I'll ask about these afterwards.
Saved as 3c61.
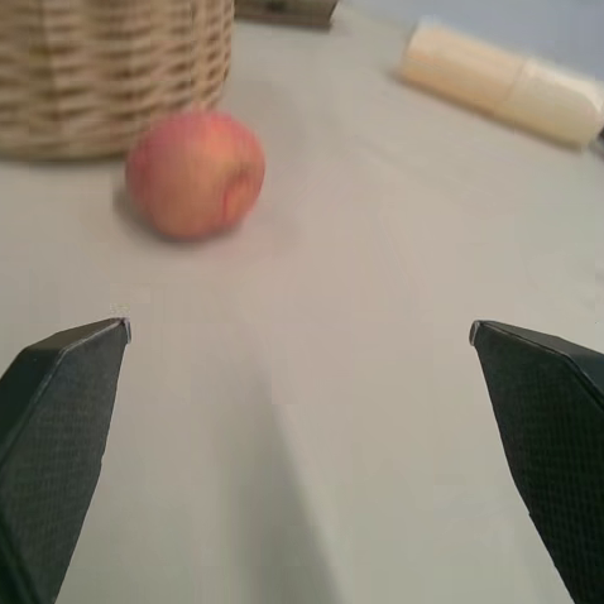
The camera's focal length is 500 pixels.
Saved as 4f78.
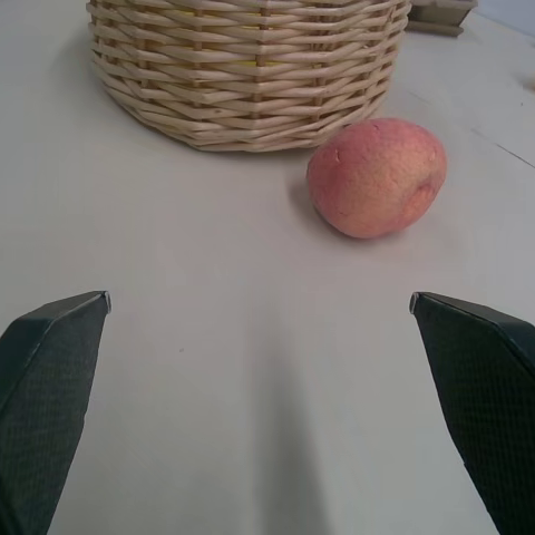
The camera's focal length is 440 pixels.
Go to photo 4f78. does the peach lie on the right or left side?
Right

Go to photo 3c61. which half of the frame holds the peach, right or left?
Left

